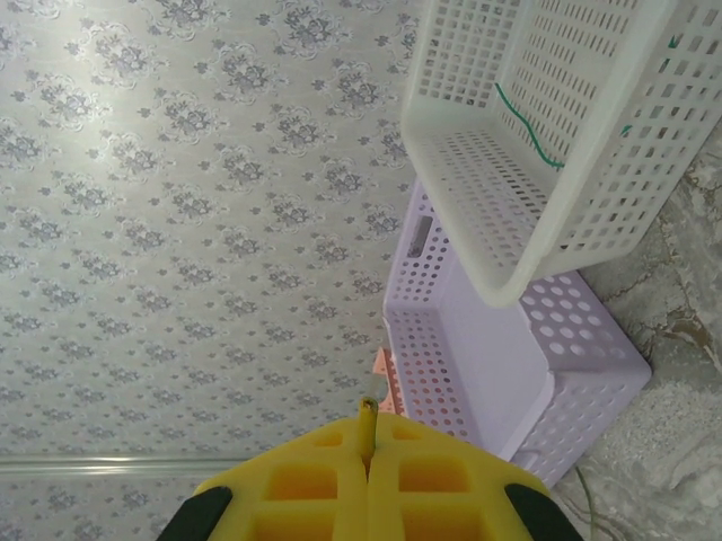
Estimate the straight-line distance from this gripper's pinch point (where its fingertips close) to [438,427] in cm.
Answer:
43.4

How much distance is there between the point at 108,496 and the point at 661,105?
3.423ft

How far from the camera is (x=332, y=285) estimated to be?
27.20 inches

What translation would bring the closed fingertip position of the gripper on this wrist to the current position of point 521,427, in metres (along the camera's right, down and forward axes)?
(0.101, 0.065, 0.187)

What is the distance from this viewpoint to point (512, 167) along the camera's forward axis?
42.3cm

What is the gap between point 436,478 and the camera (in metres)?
0.07

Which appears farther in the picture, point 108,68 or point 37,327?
point 37,327

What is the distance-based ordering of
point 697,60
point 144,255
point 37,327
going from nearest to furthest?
point 697,60 < point 144,255 < point 37,327

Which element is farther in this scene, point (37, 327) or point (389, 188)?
point (37, 327)

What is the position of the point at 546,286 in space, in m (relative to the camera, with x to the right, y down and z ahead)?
(0.133, 0.011, 0.317)

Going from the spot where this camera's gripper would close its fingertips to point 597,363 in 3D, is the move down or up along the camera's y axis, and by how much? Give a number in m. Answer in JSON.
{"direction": "down", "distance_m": 0.022}

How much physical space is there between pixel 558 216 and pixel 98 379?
0.80 m

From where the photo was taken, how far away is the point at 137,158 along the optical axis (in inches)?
21.15

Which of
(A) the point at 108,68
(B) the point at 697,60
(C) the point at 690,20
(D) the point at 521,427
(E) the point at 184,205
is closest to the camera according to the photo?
(C) the point at 690,20

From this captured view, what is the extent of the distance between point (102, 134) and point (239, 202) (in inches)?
6.89

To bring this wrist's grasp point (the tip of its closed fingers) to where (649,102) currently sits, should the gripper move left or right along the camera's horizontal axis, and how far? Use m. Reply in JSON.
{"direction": "right", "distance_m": 0.133}

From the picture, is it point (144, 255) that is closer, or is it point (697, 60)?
point (697, 60)

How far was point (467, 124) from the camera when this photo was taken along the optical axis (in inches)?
20.11

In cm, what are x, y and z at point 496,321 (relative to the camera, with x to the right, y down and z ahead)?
(14.6, 5.5, 47.9)

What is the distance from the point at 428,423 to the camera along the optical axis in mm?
499

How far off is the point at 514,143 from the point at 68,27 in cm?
47.5

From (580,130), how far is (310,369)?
0.60 metres

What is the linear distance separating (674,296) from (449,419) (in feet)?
0.97

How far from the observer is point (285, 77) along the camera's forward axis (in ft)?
1.64

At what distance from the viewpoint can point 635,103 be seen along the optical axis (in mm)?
193

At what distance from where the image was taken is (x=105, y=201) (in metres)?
0.57

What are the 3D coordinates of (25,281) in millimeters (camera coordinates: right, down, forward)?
(-483, 15, 624)
